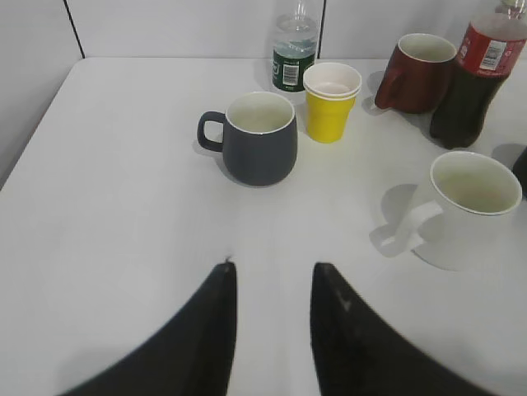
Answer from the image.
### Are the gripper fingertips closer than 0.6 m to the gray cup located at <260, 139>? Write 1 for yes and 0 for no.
1

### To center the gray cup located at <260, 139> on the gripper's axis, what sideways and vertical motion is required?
left by 0.008 m, then down by 0.032 m

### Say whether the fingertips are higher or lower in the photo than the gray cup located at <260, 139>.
lower

